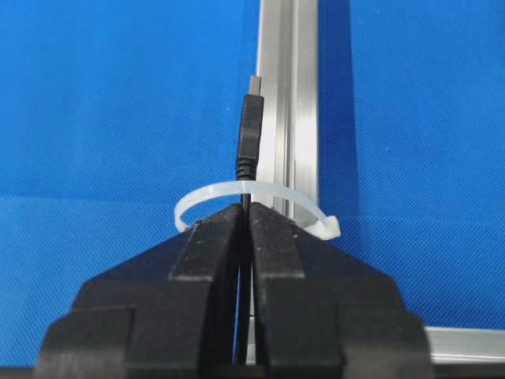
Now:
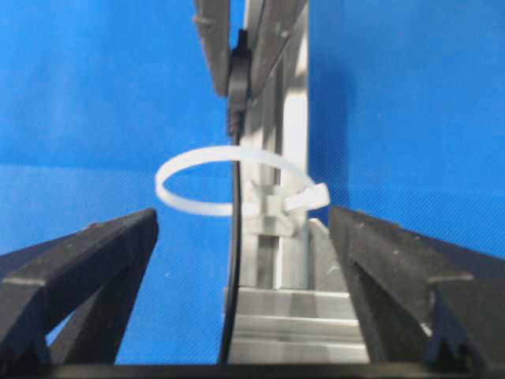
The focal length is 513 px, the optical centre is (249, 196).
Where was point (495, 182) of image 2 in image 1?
[501, 213]
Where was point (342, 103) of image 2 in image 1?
[351, 139]
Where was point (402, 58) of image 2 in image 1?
[407, 95]
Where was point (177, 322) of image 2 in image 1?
hidden
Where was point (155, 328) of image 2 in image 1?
hidden
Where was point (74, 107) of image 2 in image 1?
[95, 145]
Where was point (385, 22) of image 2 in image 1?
[390, 61]
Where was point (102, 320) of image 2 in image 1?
on the gripper
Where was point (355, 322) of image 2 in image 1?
hidden
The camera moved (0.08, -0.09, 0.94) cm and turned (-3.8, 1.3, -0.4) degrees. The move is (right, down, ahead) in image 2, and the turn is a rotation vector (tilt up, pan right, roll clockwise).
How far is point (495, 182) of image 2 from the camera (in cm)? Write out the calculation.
In image 1: (501, 213)
Lens distortion: small
Without the rotation = (501, 213) rotated by (3.8, -1.3, 0.4) degrees = (487, 181)
Parallax in x = 487 - 495 = -8 px, too small to triangulate
Estimated depth: about 23.4 cm
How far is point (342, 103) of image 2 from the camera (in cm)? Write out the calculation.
In image 1: (351, 139)
Lens distortion: small
Without the rotation = (351, 139) rotated by (3.8, -1.3, 0.4) degrees = (340, 105)
Parallax in x = 340 - 342 = -2 px, too small to triangulate
Estimated depth: about 25.1 cm
